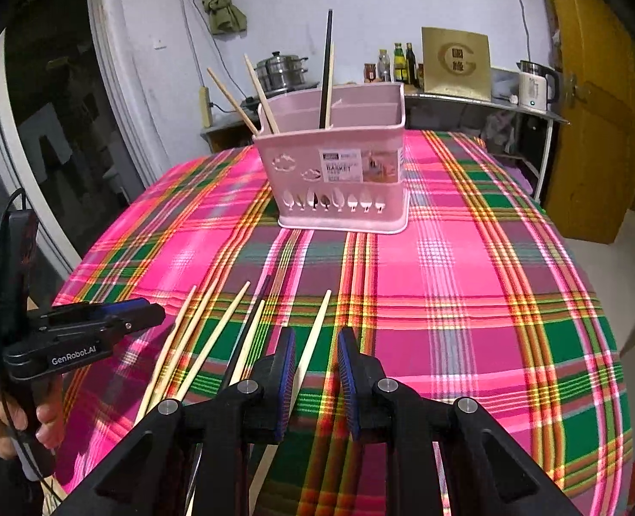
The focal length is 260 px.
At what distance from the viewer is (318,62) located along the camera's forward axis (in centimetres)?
123.6

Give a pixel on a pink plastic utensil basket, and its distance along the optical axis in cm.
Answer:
[342, 171], 23.4 cm

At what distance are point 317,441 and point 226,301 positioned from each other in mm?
146

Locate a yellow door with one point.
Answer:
[594,111]

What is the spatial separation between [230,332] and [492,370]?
0.202m

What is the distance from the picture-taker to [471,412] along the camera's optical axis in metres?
0.059

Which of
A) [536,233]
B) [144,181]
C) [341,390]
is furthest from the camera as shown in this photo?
[144,181]

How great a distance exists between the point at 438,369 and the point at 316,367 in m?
0.083

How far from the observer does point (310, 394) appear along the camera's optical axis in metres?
0.154

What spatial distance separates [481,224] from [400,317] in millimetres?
156

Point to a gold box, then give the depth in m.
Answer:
(455, 64), 0.736 m

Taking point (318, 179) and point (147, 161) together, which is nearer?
point (318, 179)

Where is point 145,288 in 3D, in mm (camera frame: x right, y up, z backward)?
(-206, -34, -265)

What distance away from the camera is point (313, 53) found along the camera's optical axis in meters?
1.201

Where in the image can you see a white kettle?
(534, 86)

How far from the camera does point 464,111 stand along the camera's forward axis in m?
1.121

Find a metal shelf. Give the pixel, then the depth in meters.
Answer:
[501, 105], 0.764 meters

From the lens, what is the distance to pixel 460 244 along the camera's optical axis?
230 mm

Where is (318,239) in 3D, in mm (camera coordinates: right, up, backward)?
(2, 19, -271)

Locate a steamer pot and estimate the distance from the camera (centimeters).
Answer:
[284,68], 105.6 centimeters

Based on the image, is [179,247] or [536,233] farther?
[179,247]

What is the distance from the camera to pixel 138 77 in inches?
29.84

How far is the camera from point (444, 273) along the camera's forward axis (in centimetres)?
20.8
